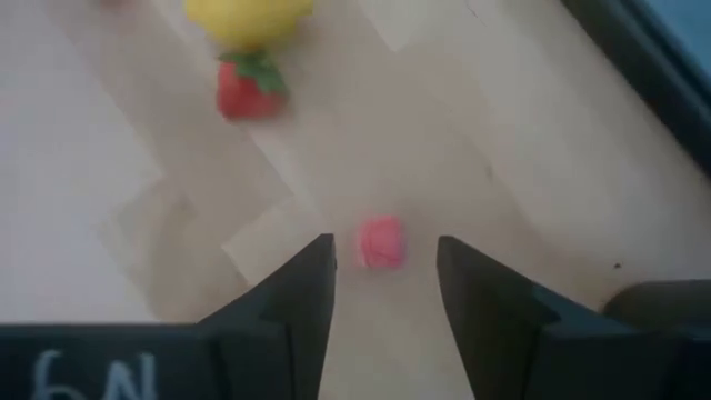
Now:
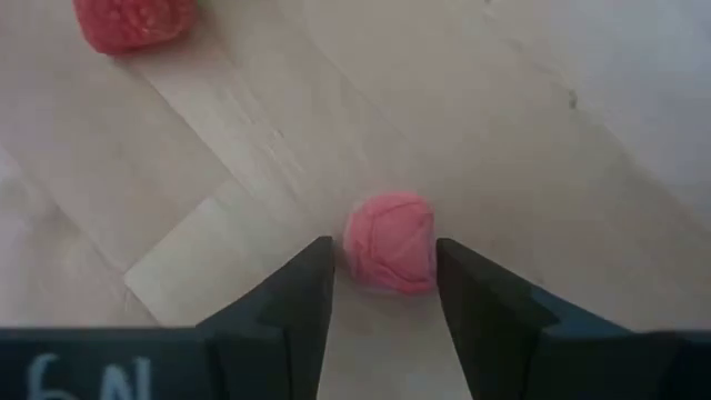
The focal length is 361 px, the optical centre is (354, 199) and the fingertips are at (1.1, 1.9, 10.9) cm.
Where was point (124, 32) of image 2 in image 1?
[241, 107]
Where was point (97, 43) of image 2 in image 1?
[223, 111]
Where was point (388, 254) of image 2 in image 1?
[380, 249]
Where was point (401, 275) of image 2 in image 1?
[387, 258]
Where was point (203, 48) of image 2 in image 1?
[283, 118]
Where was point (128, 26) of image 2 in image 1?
[243, 103]
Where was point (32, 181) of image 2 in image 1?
[174, 183]
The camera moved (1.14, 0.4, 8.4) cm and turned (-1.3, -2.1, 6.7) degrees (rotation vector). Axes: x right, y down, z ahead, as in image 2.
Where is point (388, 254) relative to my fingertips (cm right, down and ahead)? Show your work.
Same point in image 1: (380, 249)
Lens distortion: small
Without the rotation = (380, 249) rotated by (1.3, 2.1, -6.7) degrees = (398, 237)
Shift in y = 237 - 254 = -17 px
Pixels from centre = 237 - 199 = 38 px
Depth = (focal length × move down - pixels from centre × move ahead) / shift = (361 × 0.4 - 38 × 8.4) / (-17) = (144.4 - 319.2) / (-17) = -174.8 / (-17) = 10.3 cm
Right of the camera = (x - centre x) × depth / focal length = (388 - 354) × 10.3 / 361 = 1.0 cm
Down from the camera = (y - centre y) × depth / focal length = (254 - 199) × 10.3 / 361 = 1.6 cm
From the fingertips = (right, down, depth) - fingertips = (1.0, 1.6, 10.3) - (1.1, 1.9, 10.9) = (-0.1, -0.3, -0.6) cm
Between the fingers? yes
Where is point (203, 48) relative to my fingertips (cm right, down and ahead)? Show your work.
Same point in image 1: (283, 118)
Lens distortion: small
Without the rotation = (283, 118) rotated by (1.3, 2.1, -6.7) degrees = (287, 118)
Shift in x = 287 - 203 = 84 px
Pixels from centre = 287 - 354 = -67 px
Depth = (focal length × move right - pixels from centre × move ahead) / shift = (361 × 1.14 - (-67) × 8.4) / 84 = (411.54 - (-562.8)) / 84 = 974.34 / 84 = 11.6 cm
Right of the camera = (x - centre x) × depth / focal length = (203 - 354) × 11.6 / 361 = -4.9 cm
Down from the camera = (y - centre y) × depth / focal length = (48 - 199) × 11.6 / 361 = -4.9 cm
From the fingertips = (right, down, depth) - fingertips = (-4.9, -4.9, 11.6) - (1.1, 1.9, 10.9) = (-6.0, -6.8, 0.7) cm
Between the fingers? no
